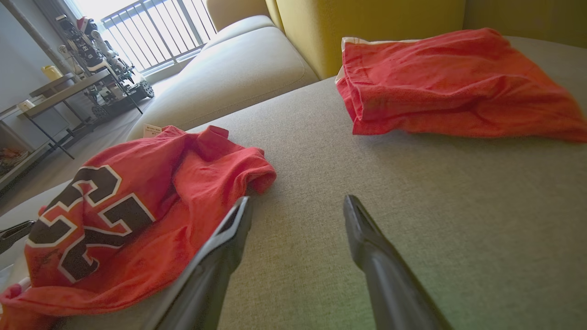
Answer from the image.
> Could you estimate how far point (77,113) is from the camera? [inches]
95.8
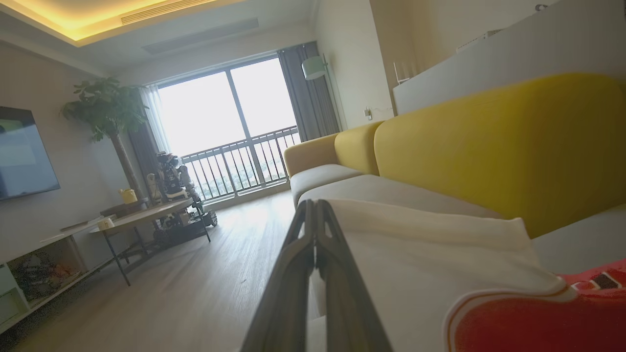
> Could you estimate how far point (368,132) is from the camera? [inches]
68.6
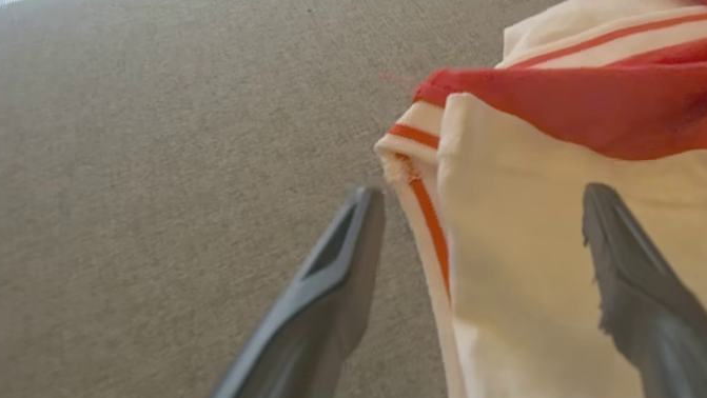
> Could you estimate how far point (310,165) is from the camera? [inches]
6.6
